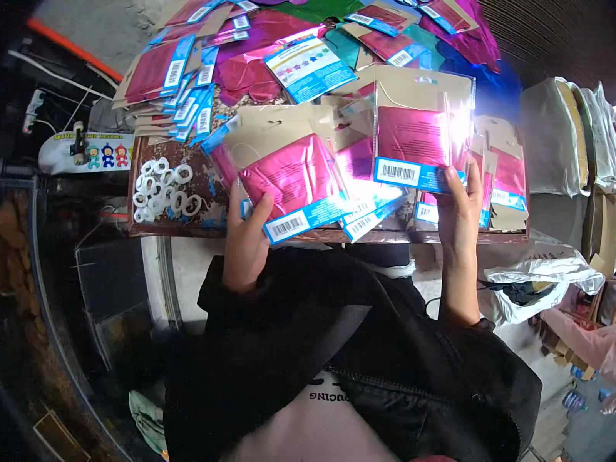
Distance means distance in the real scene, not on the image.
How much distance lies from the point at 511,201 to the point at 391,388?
17.04 inches

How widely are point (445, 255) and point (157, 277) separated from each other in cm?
126.8

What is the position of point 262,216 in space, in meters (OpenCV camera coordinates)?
(-0.055, -0.017, 0.280)

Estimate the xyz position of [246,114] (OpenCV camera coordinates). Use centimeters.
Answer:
(-8.0, -14.6, 26.8)

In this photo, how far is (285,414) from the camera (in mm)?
156

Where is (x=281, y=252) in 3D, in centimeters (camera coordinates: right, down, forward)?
(-6.1, 4.9, 53.6)

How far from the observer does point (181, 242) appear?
1.17 m

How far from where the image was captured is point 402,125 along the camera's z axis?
236 mm

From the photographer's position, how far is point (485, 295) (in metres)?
0.61

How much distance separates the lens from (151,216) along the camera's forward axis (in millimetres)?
408

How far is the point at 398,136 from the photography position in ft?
0.80

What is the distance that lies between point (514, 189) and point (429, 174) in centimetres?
28.8

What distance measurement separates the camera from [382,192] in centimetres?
34.4

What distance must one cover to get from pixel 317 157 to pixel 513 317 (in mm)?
753

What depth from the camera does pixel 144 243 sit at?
0.98m

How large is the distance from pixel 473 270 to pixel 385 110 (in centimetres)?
24.5

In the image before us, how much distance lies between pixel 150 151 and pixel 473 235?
595 millimetres

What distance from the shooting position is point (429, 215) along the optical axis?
0.37m
